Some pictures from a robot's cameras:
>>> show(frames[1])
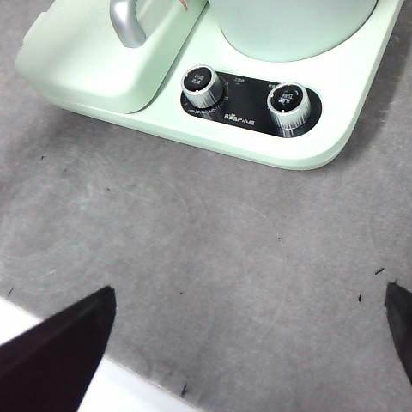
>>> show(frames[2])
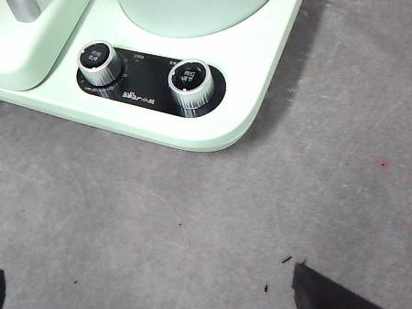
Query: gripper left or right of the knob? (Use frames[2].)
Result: right
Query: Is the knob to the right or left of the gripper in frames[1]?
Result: right
